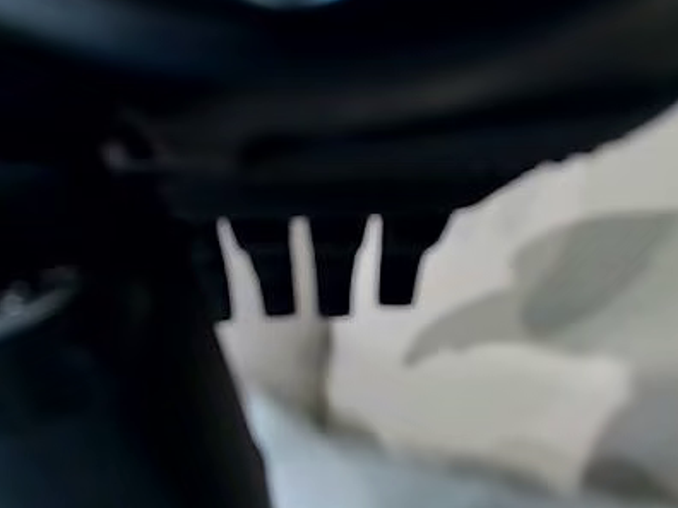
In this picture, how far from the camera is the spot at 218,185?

Around 6.9 cm

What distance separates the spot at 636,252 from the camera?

Around 22.8 cm

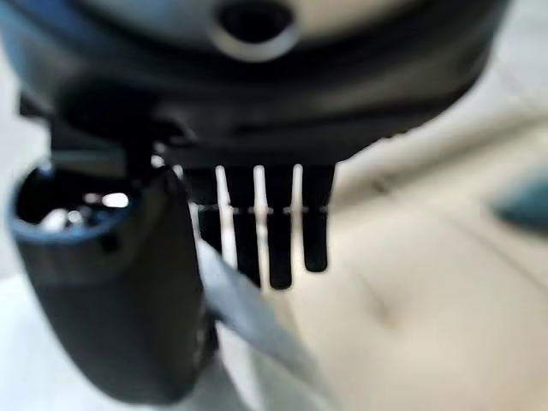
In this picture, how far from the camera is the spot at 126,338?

Around 7.2 cm

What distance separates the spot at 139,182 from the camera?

Around 6.2 cm

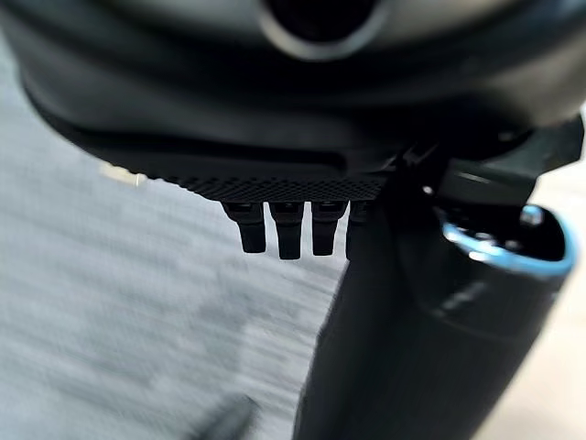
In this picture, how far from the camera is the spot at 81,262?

Around 59.0 cm

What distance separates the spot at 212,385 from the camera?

Around 54.3 cm

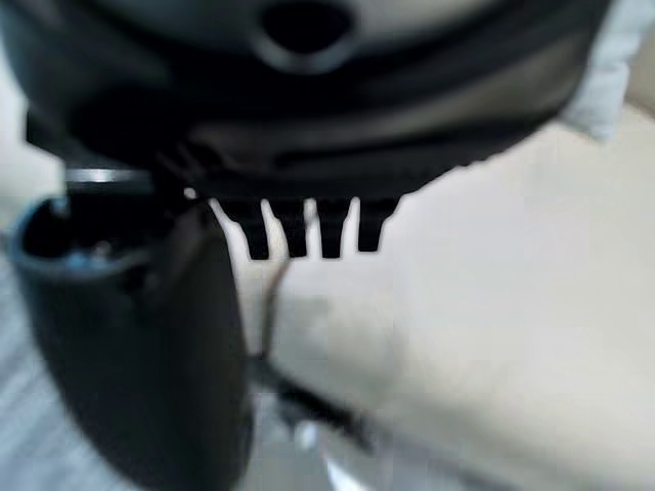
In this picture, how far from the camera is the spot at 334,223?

Around 11.3 cm

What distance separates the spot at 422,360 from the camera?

Around 24.8 cm

